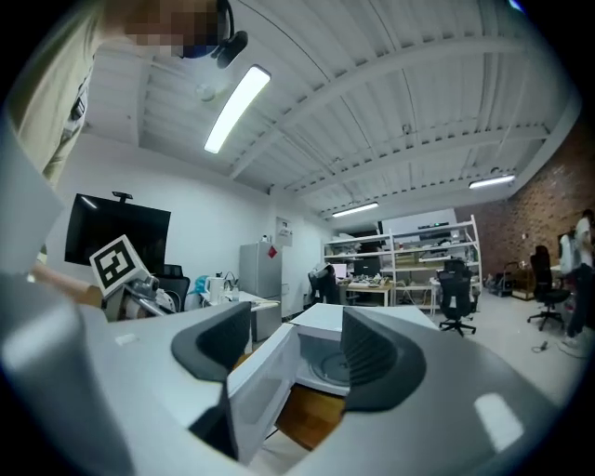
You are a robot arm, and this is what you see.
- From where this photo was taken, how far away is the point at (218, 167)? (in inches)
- Close to 95.0 in.
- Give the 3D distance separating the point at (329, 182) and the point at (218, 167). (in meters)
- ~2.334 m
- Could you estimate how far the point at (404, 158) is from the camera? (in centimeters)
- It's roughly 203.7 cm from the lens.
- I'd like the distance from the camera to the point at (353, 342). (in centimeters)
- About 7.4 cm from the camera.
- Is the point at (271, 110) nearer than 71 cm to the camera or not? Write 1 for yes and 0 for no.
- 0
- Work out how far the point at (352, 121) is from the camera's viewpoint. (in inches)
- It's about 66.8 in away.
